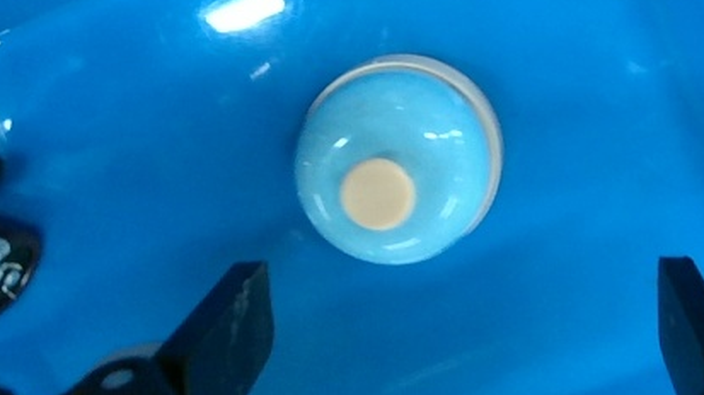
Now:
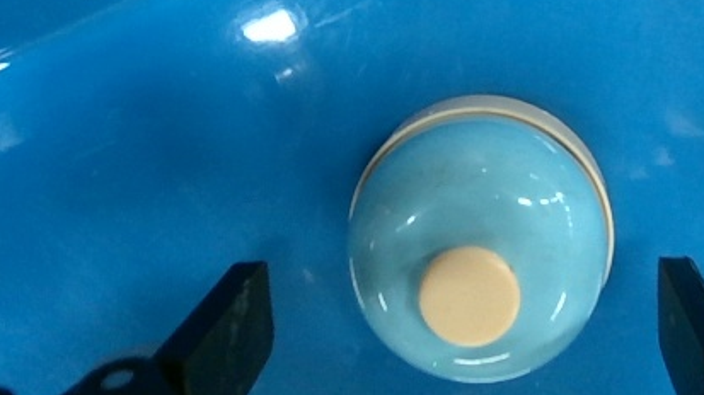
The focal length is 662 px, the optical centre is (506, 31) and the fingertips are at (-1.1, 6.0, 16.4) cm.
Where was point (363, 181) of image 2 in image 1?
[306, 119]
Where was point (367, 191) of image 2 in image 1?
[307, 125]
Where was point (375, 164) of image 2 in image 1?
[315, 105]
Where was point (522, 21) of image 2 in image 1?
out of view
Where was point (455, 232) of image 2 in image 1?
[368, 149]
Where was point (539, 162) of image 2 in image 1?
[437, 103]
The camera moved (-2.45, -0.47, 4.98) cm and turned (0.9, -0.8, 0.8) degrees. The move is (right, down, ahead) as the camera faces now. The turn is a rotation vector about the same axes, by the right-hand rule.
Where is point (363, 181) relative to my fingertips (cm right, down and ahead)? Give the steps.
In image 1: (306, 119)
Lens distortion: small
With the camera's turn undone = (306, 119) rotated by (-0.9, 0.8, -0.8) degrees = (317, 132)
Parallax in y = 132 − 181 = -49 px
Pixels from centre = 132 − 31 = 101 px
Depth = (focal length × move down − pixels from centre × move ahead) / parallax = (662 × (-0.47) − 101 × 4.98) / (-49) = (-311.14 − 502.98) / (-49) = -814.12 / (-49) = 16.6 cm
Right of the camera = (x − centre x) × depth / focal length = (363 − 506) × 16.6 / 662 = -3.6 cm
Down from the camera = (y − centre y) × depth / focal length = (181 − 31) × 16.6 / 662 = 3.8 cm
Offset = (right, down, depth) − fingertips = (-3.6, 3.8, 16.6) − (-1.1, 6.0, 16.4) = (-2.5, -2.2, 0.2) cm
Between the fingers? no
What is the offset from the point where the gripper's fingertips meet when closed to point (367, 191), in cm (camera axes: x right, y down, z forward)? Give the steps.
In image 1: (307, 125)
Lens distortion: small
With the camera's turn undone = (307, 125) rotated by (-0.9, 0.8, -0.8) degrees = (318, 138)
Parallax in y = 138 − 191 = -53 px
Pixels from centre = 138 − 31 = 107 px
Depth = (focal length × move down − pixels from centre × move ahead) / parallax = (662 × (-0.47) − 107 × 4.98) / (-53) = (-311.14 − 532.86) / (-53) = -844 / (-53) = 15.9 cm
Right of the camera = (x − centre x) × depth / focal length = (367 − 506) × 15.9 / 662 = -3.3 cm
Down from the camera = (y − centre y) × depth / focal length = (191 − 31) × 15.9 / 662 = 3.8 cm
Offset = (right, down, depth) − fingertips = (-3.3, 3.8, 15.9) − (-1.1, 6.0, 16.4) = (-2.2, -2.2, -0.5) cm
Between the fingers? no
